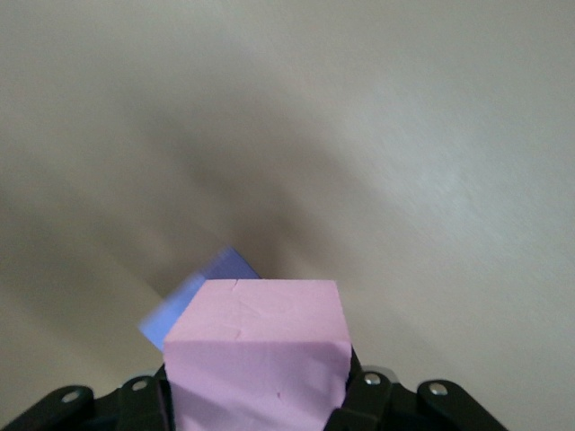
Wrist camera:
Prompt: Depth to the pink block near [255, 359], please. Give it in inches.
Response: Around 4.2 inches.

Prompt: Is it the case that the point at [418, 179] lies farther from the camera than the point at [78, 306]? (Y/N)
Response: N

Prompt: depth from camera for the point at [183, 408]
Give it in inches.
Response: I'd estimate 4.4 inches.

Prompt: Would the point at [384, 189] be more than 20 inches from the camera in this shot? (Y/N)
Response: N

